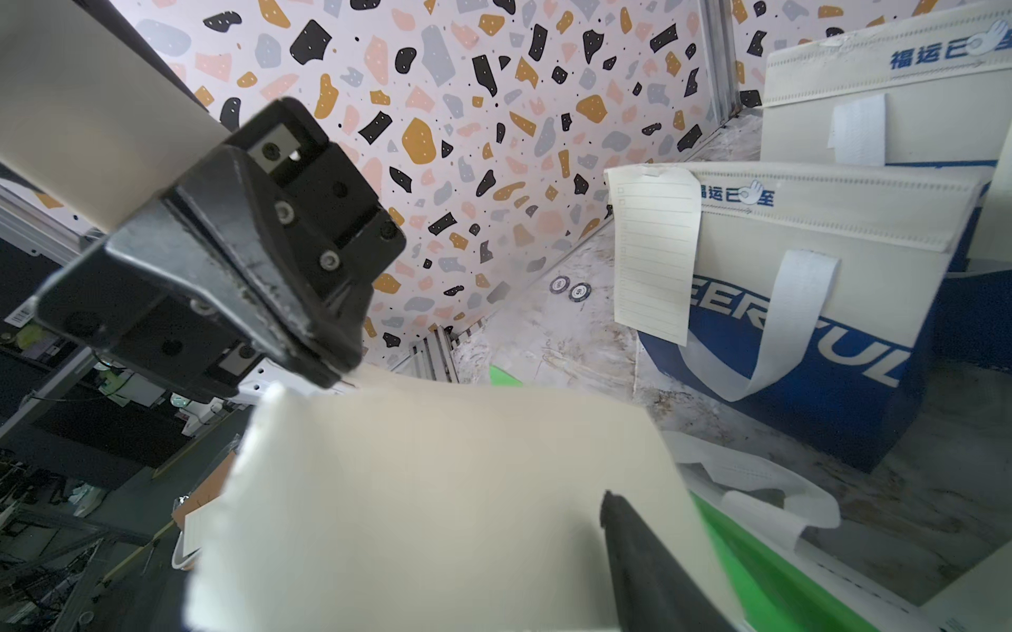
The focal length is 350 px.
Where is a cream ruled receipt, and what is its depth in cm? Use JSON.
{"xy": [655, 191], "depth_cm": 26.9}
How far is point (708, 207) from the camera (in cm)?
24.6
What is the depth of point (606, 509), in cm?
9.0
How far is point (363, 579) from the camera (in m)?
0.069
